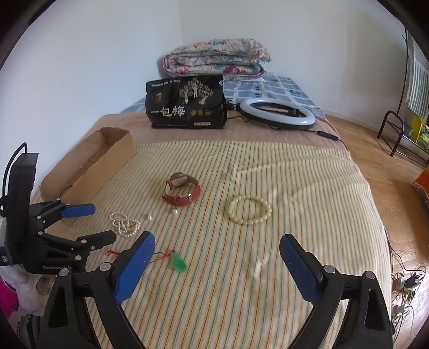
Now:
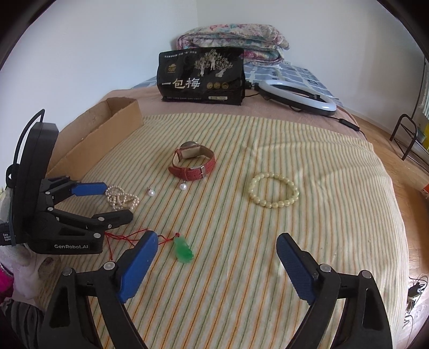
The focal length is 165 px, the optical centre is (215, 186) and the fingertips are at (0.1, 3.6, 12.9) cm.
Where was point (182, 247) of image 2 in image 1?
[177, 260]
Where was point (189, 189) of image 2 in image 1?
[180, 214]
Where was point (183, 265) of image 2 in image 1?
[179, 274]
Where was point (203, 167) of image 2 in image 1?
[190, 195]
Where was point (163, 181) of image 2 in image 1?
[158, 207]
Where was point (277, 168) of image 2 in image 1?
[253, 189]
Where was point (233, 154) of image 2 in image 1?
[216, 180]
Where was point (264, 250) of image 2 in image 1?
[242, 259]
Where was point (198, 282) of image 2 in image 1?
[191, 286]
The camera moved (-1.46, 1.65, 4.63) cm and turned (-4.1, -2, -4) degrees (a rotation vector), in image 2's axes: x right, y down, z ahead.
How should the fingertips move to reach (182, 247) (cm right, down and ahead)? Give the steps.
Same point in image 1: (177, 260)
Lens distortion: small
Corrected for the turn = (177, 260) rotated by (4.1, 2, 4) degrees = (180, 243)
Shift in y = 243 - 247 = -4 px, too small to triangulate
Depth ≈ 15.7 cm
Right of the camera ≈ -3.4 cm
Down from the camera ≈ 6.2 cm
Offset = (right, down, depth) - fingertips = (-3.4, 6.2, 15.7) - (0.1, 3.6, 12.9) = (-3.5, 2.6, 2.8) cm
If I closed now, would that point be between the fingertips? no
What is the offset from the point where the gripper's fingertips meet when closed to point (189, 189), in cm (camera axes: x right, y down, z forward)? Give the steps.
Same point in image 1: (180, 214)
Lens distortion: too large to triangulate
Depth ≈ 20.5 cm
Right of the camera = (x - centre x) × depth / focal length = (189 - 215) × 20.5 / 165 = -3.2 cm
Down from the camera = (y - centre y) × depth / focal length = (189 - 186) × 20.5 / 165 = 0.4 cm
Offset = (right, down, depth) - fingertips = (-3.2, 0.4, 20.5) - (0.1, 3.6, 12.9) = (-3.3, -3.2, 7.6) cm
If I closed now, would that point be between the fingertips? no
